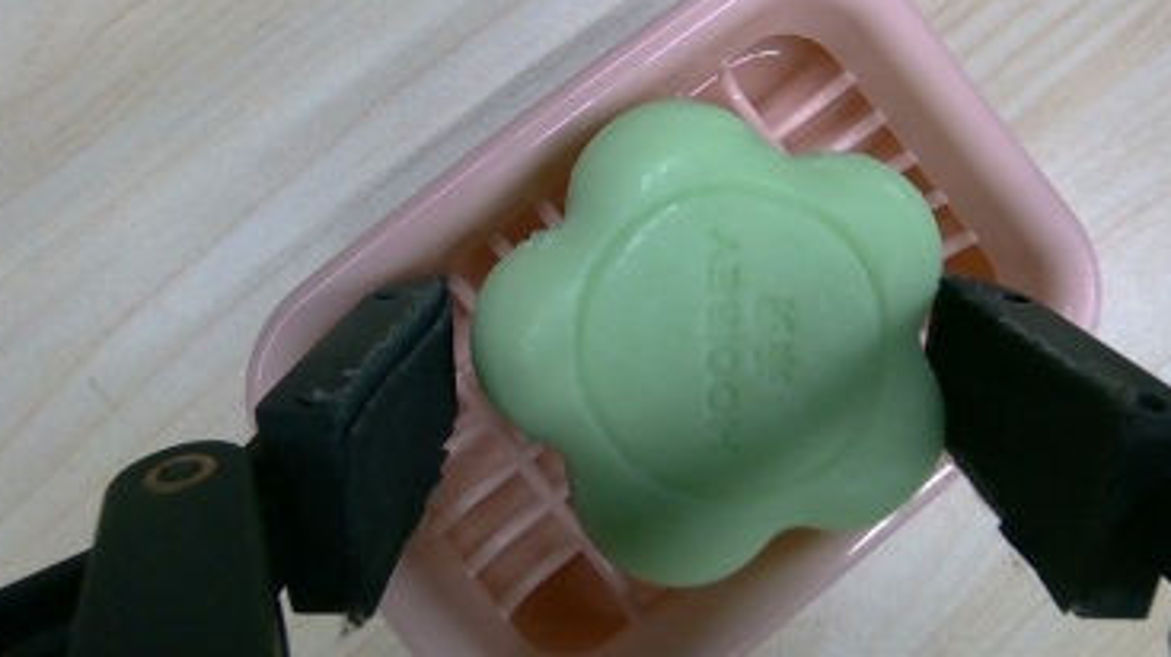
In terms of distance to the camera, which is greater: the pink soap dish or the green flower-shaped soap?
The pink soap dish
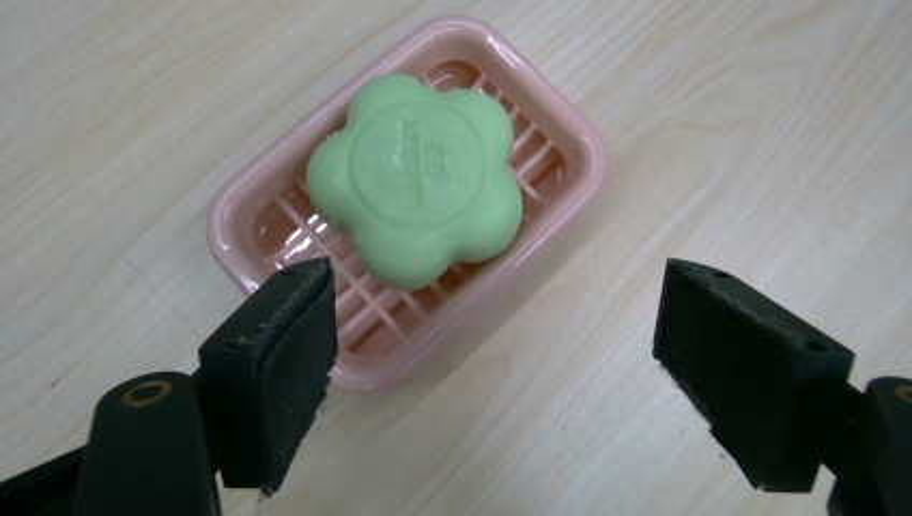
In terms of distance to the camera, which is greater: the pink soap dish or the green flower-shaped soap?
The pink soap dish
